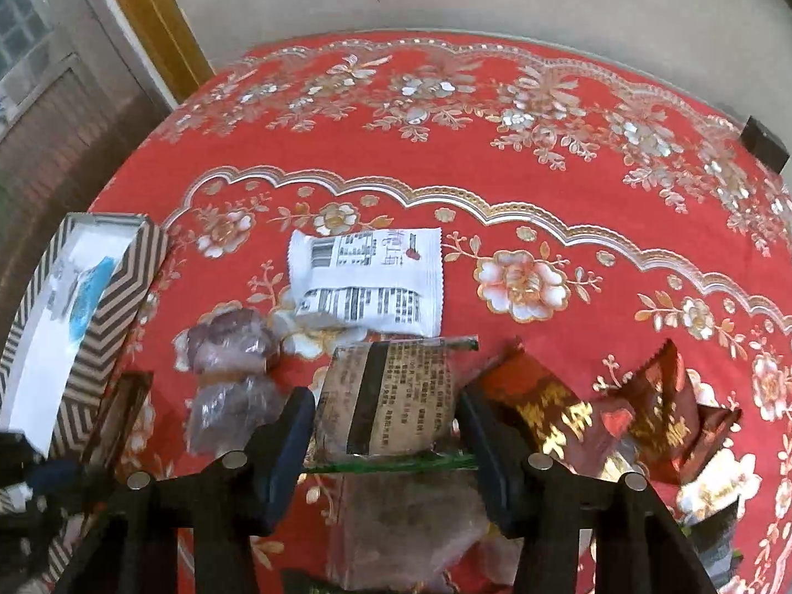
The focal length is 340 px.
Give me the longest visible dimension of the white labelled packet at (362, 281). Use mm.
close to 78 millimeters
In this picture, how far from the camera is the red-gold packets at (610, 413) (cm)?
Approximately 9.8 centimeters.
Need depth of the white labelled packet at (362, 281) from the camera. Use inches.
6.5 inches or so.
